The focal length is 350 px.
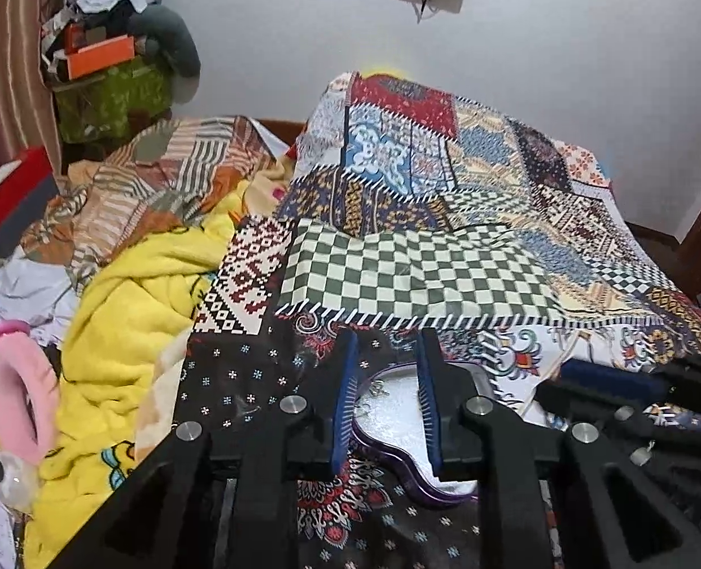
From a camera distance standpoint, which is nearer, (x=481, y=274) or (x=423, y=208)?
(x=481, y=274)

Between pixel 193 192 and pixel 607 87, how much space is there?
172.4 centimetres

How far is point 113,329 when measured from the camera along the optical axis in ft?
0.953

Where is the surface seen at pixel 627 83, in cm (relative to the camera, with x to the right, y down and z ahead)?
(128.4, -92.9, 102.5)

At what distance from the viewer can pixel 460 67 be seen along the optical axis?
1.182m

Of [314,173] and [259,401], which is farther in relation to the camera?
[314,173]

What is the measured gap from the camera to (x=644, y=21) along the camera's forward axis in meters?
0.774

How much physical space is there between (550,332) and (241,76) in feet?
5.092

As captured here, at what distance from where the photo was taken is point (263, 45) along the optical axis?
1.181 metres

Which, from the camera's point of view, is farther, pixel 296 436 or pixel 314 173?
pixel 314 173

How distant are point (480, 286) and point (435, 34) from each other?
1.291 m

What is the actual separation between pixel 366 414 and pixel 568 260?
0.327 meters

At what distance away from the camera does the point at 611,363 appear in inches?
10.01

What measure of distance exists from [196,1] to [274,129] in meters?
0.925

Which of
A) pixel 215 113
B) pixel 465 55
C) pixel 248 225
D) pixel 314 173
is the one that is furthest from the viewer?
pixel 215 113

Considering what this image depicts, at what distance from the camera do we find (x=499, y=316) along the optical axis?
276mm

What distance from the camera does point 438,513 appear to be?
0.178 meters

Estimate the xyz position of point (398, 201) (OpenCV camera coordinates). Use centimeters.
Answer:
(7.3, -12.9, 52.5)

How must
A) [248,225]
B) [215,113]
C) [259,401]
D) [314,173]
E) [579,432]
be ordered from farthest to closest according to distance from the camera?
[215,113] → [314,173] → [248,225] → [259,401] → [579,432]

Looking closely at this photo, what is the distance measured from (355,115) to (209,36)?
1154 mm

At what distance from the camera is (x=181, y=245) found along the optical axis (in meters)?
0.365

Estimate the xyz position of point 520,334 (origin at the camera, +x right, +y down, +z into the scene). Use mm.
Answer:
(143, 45, 268)

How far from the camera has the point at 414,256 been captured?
1.094 ft
